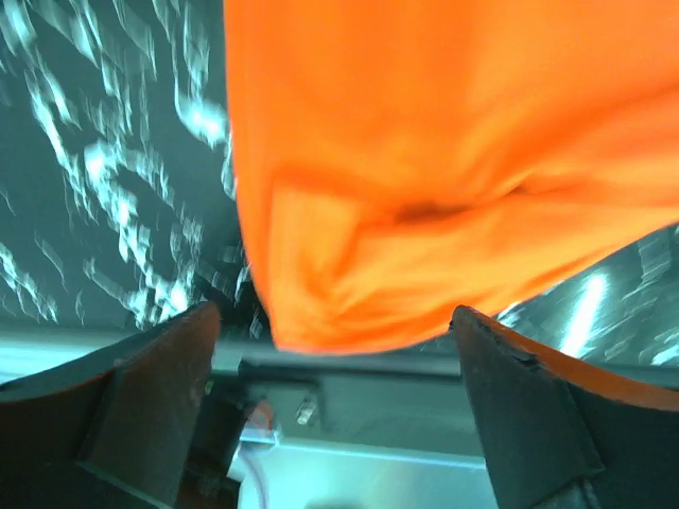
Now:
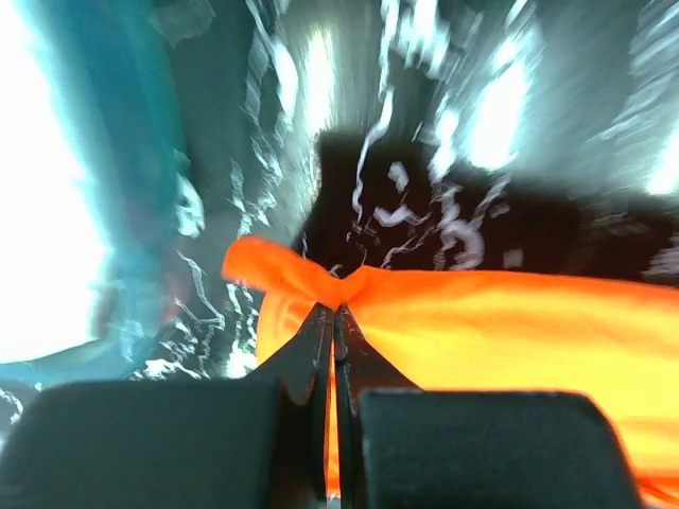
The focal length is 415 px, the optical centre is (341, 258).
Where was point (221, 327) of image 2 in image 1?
[153, 69]
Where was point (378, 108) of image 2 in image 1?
out of view
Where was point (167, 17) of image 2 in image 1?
out of view
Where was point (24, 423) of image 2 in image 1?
on the gripper
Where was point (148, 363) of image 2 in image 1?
[85, 162]
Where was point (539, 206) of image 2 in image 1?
out of view
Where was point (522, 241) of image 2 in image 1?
out of view
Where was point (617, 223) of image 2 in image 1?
out of view
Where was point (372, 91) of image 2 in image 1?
out of view
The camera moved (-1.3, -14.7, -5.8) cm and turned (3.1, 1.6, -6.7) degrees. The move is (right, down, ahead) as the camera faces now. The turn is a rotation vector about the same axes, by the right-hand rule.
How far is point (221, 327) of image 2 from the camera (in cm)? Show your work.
Match in image 1: (153, 69)
Lens distortion: small
With the camera's turn undone = (153, 69) rotated by (-3.1, -1.6, 6.7) degrees = (166, 72)
Parallax in y = 72 - 327 = -255 px
Pixels from centre = 72 - 258 = -186 px
Depth = (focal length * move down - pixels from centre * move ahead) / parallax = (415 * (-14.7) - (-186) * (-5.8)) / (-255) = (-6100.5 - 1078.8) / (-255) = -7179.3 / (-255) = 28.2 cm
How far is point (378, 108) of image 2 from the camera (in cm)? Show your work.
Match in image 1: out of view, so can't triangulate
Depth: about 18.2 cm
